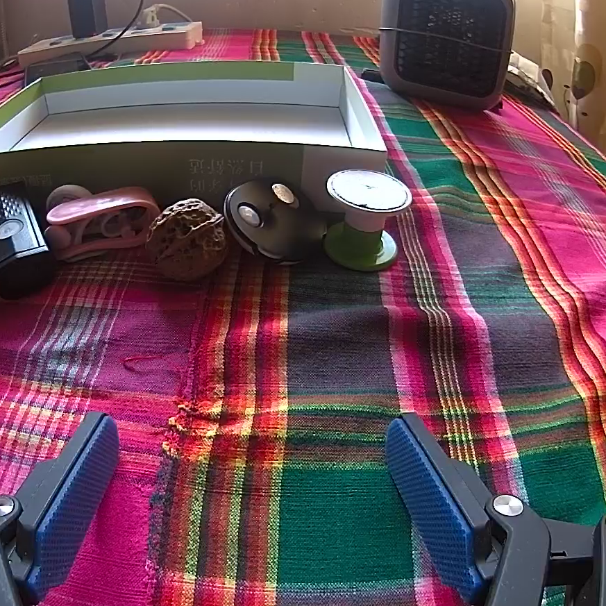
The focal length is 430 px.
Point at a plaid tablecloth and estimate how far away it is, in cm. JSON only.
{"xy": [494, 273], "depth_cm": 16.9}
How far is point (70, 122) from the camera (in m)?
0.285
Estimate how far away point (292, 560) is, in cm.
9.6
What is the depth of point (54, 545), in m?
0.068
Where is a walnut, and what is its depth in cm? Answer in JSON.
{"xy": [186, 239], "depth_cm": 15.1}
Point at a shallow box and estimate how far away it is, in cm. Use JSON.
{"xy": [127, 166], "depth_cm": 18.4}
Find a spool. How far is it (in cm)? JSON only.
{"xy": [366, 217], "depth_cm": 15.7}
